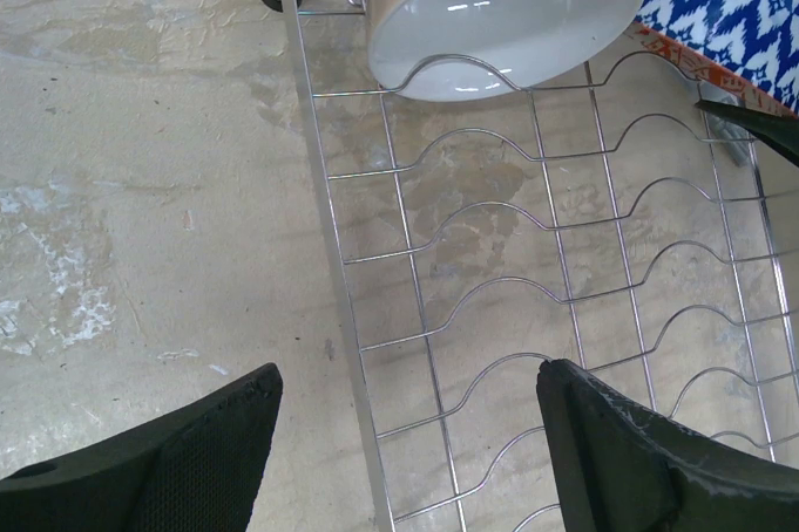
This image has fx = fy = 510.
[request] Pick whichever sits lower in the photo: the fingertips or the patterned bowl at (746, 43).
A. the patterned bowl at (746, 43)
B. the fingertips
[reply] B
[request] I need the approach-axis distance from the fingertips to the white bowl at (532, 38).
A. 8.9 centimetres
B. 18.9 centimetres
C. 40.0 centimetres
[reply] B
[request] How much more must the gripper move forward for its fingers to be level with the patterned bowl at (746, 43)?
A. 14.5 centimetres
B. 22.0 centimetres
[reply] A
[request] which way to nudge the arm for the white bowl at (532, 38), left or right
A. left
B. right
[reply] B
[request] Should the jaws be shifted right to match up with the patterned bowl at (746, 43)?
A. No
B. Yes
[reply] B
